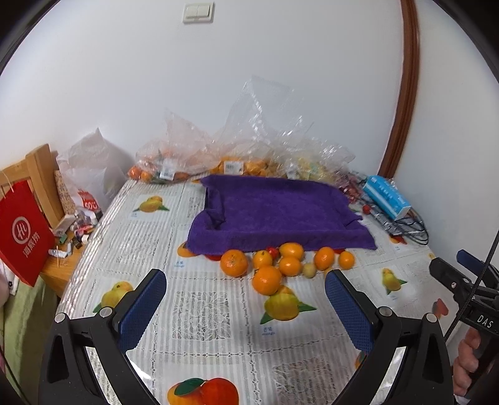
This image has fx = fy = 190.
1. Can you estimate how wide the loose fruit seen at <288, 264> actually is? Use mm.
About 38 mm, judging by the image.
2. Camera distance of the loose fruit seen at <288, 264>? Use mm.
The camera is 288 mm from the loose fruit seen at <288, 264>.
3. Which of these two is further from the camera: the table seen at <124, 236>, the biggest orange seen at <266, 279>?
The table is the farther one.
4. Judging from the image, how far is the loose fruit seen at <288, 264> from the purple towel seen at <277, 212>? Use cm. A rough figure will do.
About 16 cm apart.
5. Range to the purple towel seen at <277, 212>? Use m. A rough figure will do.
Around 0.43 m.
